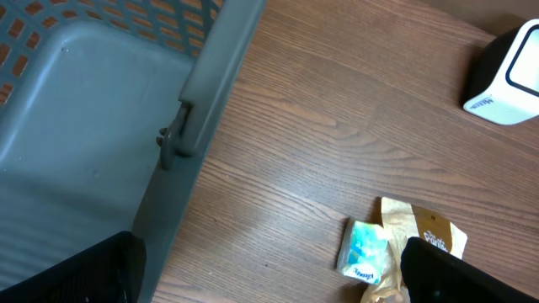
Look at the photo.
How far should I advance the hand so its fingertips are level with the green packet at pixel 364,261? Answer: Around 18 cm to go.
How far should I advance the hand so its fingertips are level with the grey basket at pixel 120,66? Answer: Around 32 cm to go.
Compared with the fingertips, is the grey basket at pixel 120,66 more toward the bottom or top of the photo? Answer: The grey basket at pixel 120,66 is nearer the top of the photo than the fingertips.
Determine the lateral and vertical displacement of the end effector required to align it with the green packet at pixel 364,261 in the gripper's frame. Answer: It's 12 cm to the right and 21 cm down in the gripper's frame.
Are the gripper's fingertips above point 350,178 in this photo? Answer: No.
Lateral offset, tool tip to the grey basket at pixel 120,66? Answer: Around 21 cm to the left.
